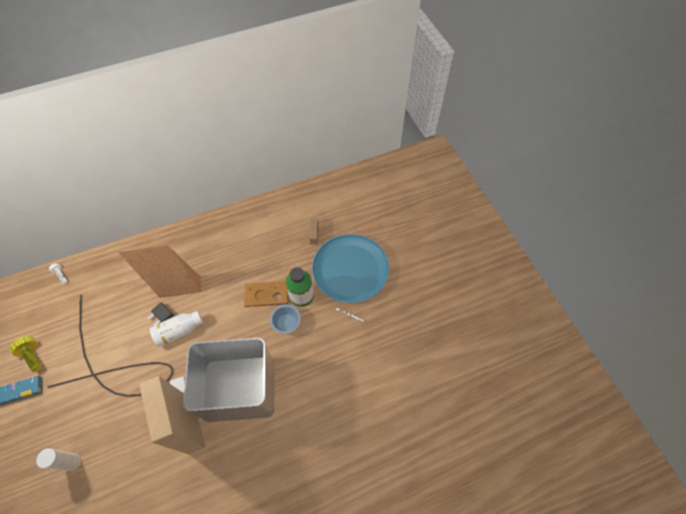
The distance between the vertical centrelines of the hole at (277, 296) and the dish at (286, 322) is 63mm.
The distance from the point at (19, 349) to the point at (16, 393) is 88mm.
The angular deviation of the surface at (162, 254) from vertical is 0 degrees.
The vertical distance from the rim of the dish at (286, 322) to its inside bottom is 22mm.
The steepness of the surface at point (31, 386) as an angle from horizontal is 1 degree.
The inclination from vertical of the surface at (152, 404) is 90 degrees.
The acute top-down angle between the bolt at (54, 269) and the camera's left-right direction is 49 degrees.
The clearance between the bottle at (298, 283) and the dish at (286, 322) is 12mm.
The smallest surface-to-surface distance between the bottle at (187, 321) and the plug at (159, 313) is 9mm.
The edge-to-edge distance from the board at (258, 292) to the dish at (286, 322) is 16mm.
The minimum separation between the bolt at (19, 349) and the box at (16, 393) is 10mm.
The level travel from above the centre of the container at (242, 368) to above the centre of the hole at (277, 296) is 210mm.
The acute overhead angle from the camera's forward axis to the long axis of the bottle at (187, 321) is 64 degrees.
